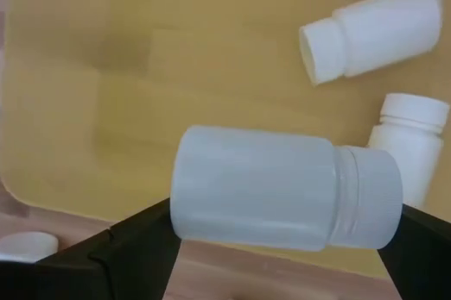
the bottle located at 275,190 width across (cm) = 3.6
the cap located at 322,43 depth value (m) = 0.153
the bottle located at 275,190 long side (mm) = 69
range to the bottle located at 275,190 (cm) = 8.2
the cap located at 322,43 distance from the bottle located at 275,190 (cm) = 10.5
